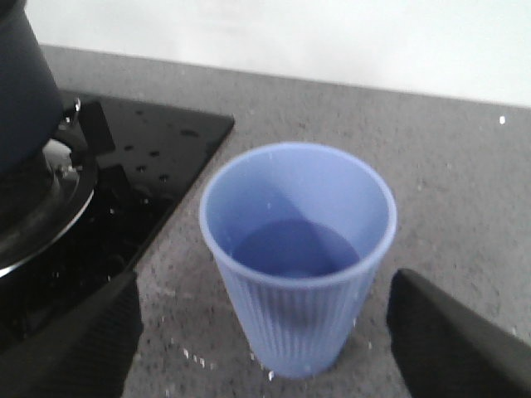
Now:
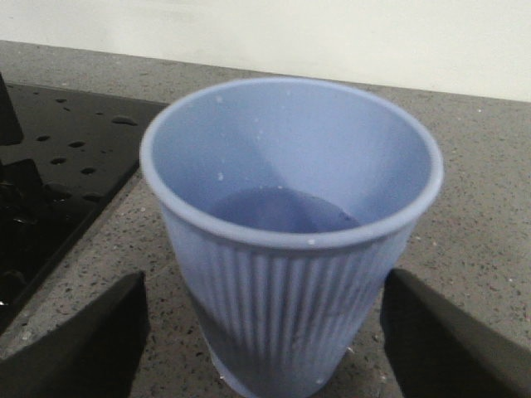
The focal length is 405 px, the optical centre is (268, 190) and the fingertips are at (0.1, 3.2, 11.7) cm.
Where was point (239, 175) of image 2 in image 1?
[271, 210]
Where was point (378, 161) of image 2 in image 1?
[362, 207]
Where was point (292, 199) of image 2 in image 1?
[310, 229]
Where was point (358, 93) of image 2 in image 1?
[350, 159]
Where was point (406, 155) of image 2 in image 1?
[377, 206]
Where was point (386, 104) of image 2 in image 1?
[366, 170]
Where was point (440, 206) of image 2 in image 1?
[445, 215]
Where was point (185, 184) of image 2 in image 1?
[230, 219]
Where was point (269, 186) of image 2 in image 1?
[293, 218]
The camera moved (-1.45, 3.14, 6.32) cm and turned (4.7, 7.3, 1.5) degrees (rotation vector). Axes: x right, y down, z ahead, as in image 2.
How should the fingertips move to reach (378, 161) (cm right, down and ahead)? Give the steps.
Same point in image 1: (362, 207)
Lens distortion: small
Corrected for the turn = (362, 207) rotated by (-4.7, -7.3, -1.5) degrees = (310, 238)
Disparity in y = 238 - 161 = 77 px
Pixels from centre = 238 - 190 = 48 px
Depth = (focal length × move down - pixels from centre × move ahead) / disparity = (405 × 3.14 - 48 × 6.32) / 77 = (1271.7 - 303.36) / 77 = 968.34 / 77 = 12.6 cm
Right of the camera = (x - centre x) × depth / focal length = (378 - 268) × 12.6 / 405 = 3.4 cm
Down from the camera = (y - centre y) × depth / focal length = (161 - 190) × 12.6 / 405 = -0.9 cm
From the fingertips = (right, down, depth) - fingertips = (3.4, -0.9, 12.6) - (0.1, 3.2, 11.7) = (3.3, -4.1, 0.9) cm
Would the fingertips close on that exact spot? no
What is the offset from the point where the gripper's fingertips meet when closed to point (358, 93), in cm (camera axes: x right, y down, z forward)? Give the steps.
Same point in image 1: (350, 159)
Lens distortion: small
Corrected for the turn = (350, 159) rotated by (-4.7, -7.3, -1.5) degrees = (297, 191)
Disparity in y = 191 - 93 = 98 px
Pixels from centre = 191 - 190 = 1 px
Depth = (focal length × move down - pixels from centre × move ahead) / disparity = (405 × 3.14 - 1 × 6.32) / 98 = (1271.7 - 6.32) / 98 = 1265.38 / 98 = 12.9 cm
Right of the camera = (x - centre x) × depth / focal length = (358 - 268) × 12.9 / 405 = 2.9 cm
Down from the camera = (y - centre y) × depth / focal length = (93 - 190) × 12.9 / 405 = -3.1 cm
From the fingertips = (right, down, depth) - fingertips = (2.9, -3.1, 12.9) - (0.1, 3.2, 11.7) = (2.8, -6.3, 1.2) cm
Would the fingertips close on that exact spot? no
